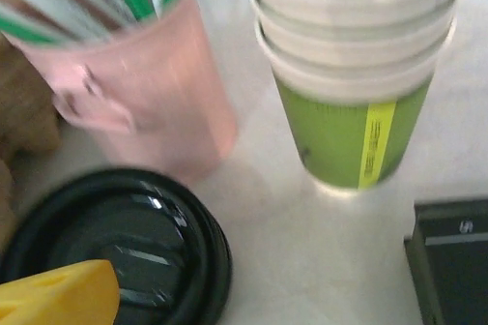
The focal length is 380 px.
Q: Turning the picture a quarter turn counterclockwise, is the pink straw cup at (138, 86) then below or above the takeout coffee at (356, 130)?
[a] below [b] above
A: a
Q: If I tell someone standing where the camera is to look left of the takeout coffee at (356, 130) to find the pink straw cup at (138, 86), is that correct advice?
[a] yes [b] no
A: a
